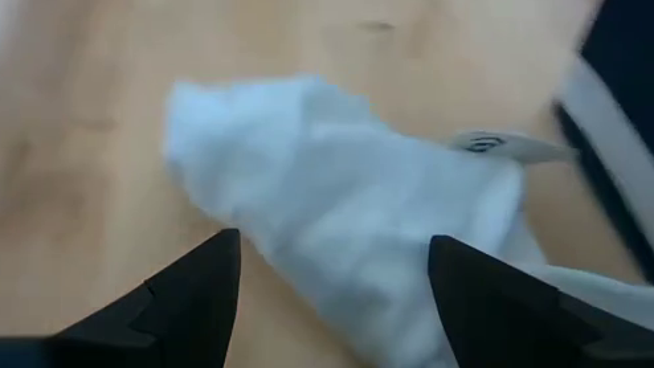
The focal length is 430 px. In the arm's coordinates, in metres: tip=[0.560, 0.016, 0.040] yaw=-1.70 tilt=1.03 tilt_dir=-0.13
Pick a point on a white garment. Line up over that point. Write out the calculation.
White garment: at (364, 228)
Where the gripper would land: (334, 280)
Gap right in the image ~ 0.009 m
Gap up in the image ~ 0.013 m
Image right, in the arm's axes = (cos(yaw), sin(yaw)) = (cos(-1.70), sin(-1.70)) = (-0.129, -0.992)
Image up, in the arm's axes = (-sin(yaw), cos(yaw)) = (0.992, -0.129)
Move = gap right * image right + gap up * image up = 0.009 * (-0.129, -0.992) + 0.013 * (0.992, -0.129) = (0.012, -0.011) m
New position = tip + move = (0.560, 0.016) + (0.012, -0.011) = (0.572, 0.005) m
Distance to move = sqrt(0.012**2 + (-0.011)**2) = 0.016 m
Lined up before the move (within 0.02 m)? 0.016 < 0.02, so yes
